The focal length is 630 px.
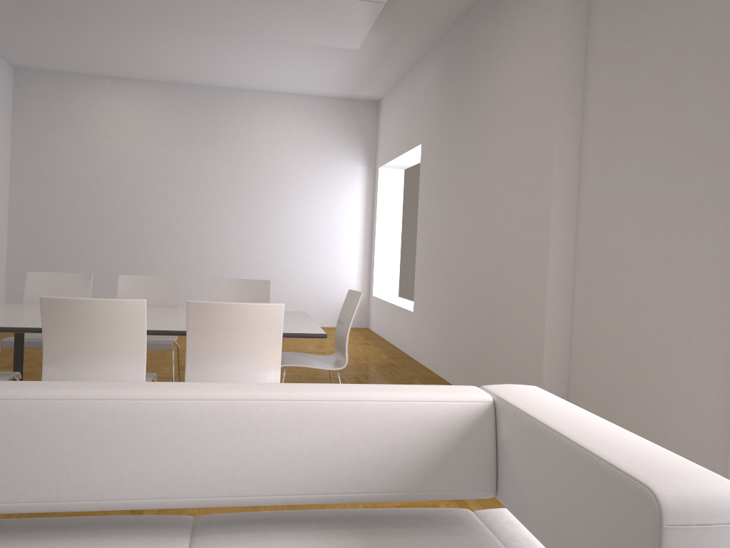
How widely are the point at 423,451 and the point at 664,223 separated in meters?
2.32

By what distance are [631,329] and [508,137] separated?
1.91 metres

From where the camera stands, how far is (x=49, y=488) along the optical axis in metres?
1.39

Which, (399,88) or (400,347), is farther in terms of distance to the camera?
(399,88)

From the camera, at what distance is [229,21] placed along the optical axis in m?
6.04

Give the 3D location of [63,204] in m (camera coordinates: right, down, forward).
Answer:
(-4.25, -0.79, 8.93)

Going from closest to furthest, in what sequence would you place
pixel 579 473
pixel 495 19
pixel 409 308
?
pixel 579 473 → pixel 495 19 → pixel 409 308

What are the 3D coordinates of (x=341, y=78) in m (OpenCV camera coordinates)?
(-0.32, -2.46, 8.51)

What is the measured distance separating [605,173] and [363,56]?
4.37 meters

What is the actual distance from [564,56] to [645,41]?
2.18 feet

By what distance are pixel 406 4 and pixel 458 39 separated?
62 cm

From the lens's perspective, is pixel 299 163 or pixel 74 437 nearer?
pixel 74 437

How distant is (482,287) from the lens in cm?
522

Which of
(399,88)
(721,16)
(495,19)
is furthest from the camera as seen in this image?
(399,88)

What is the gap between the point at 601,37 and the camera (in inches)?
155

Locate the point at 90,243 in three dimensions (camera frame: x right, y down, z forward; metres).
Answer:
(-3.91, -0.24, 9.01)

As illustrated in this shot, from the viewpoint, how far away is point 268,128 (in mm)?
9437

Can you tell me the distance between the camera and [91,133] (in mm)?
8969

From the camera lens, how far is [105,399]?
145 centimetres

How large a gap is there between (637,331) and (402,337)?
174 inches

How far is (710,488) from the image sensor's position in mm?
1037

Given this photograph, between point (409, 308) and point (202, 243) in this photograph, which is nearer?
point (409, 308)

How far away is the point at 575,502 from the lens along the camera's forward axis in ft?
4.04
